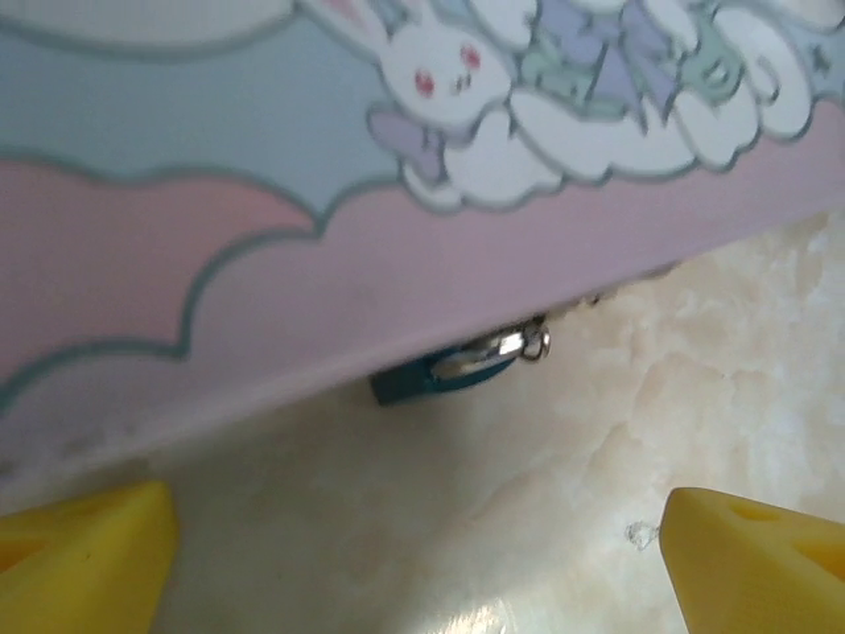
Query: Horizontally in the photo, is the path from the padlock near (436, 374) to the tin near (264, 264) to the right or to the left?
Result: Left
Query: The padlock near (436, 374) is where the tin near (264, 264) needs to go. Does it have to move closer to the camera or farther from the camera?
Result: Farther
Query: Toward the tin near (264, 264), does the padlock near (436, 374) need to move up or down in the image?
Result: Up
